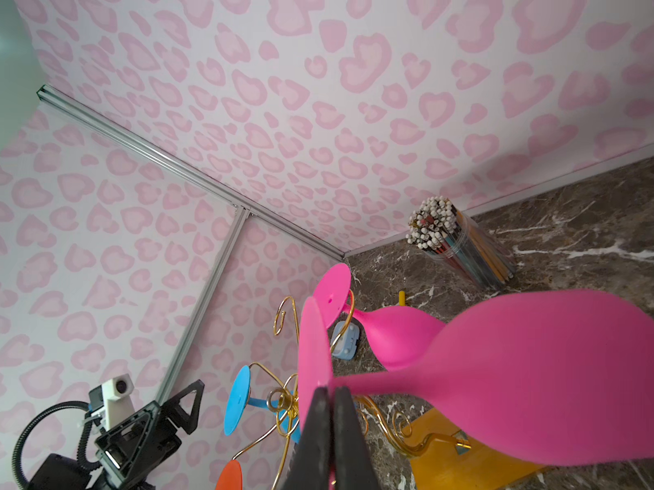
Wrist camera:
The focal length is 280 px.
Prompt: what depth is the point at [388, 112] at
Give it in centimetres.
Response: ~49.3 cm

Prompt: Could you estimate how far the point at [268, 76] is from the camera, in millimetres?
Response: ~509 mm

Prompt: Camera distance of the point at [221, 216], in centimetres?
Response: ~89.4 cm

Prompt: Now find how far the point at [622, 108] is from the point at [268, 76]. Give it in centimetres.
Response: ~54.3 cm

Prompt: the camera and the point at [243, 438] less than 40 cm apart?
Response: nope

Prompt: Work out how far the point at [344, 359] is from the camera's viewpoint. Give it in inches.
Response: ~28.8 in

